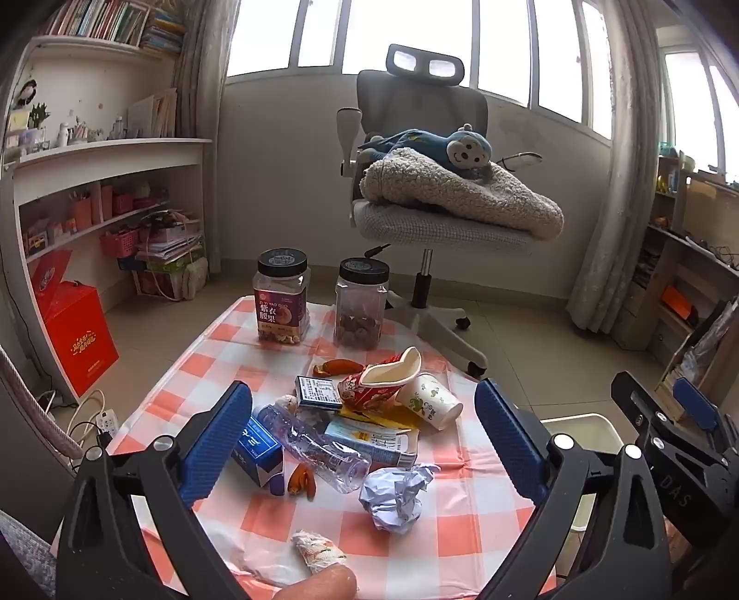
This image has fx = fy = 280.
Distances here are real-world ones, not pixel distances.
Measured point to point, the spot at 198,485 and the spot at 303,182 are 53.7 in apart.
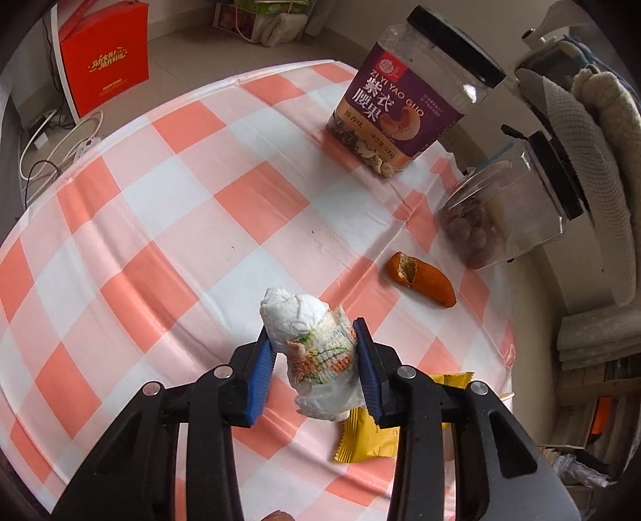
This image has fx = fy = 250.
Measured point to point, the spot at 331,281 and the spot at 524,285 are 43.0 in apart.
